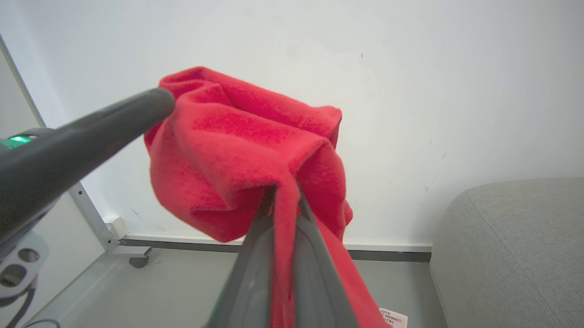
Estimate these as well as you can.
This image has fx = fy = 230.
depth of the surface at 359,136 - 21.4 inches
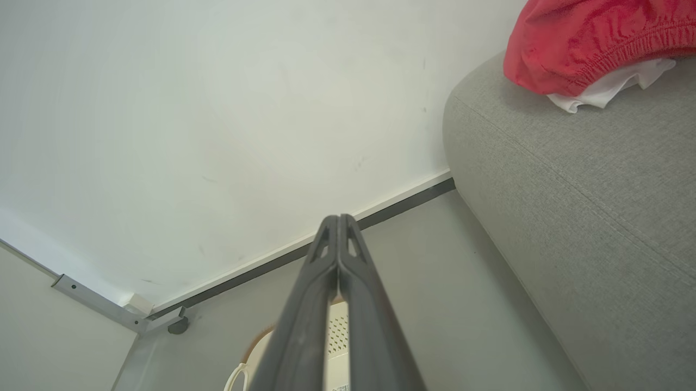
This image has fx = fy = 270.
depth of the surface at 211,153 - 25.0 inches
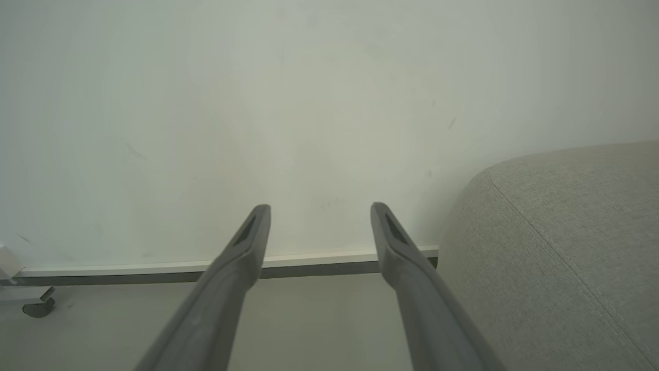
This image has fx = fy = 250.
depth of the surface at 331,126 - 16.6 inches
